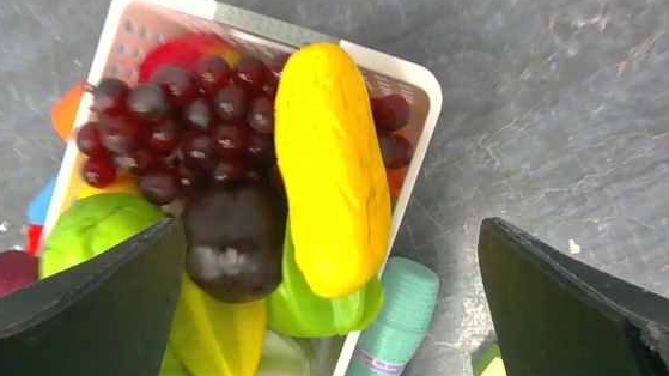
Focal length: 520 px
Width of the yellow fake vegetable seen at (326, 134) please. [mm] Around 46 millimetres across.
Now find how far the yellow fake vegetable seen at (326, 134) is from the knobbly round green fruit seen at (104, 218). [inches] It's about 4.5 inches.
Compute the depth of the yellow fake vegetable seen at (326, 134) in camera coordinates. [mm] The camera is 228 millimetres from the yellow fake vegetable seen at (326, 134).
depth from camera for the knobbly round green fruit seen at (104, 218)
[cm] That's 24.7 centimetres.
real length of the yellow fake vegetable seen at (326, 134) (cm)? It's about 11.6 centimetres long.
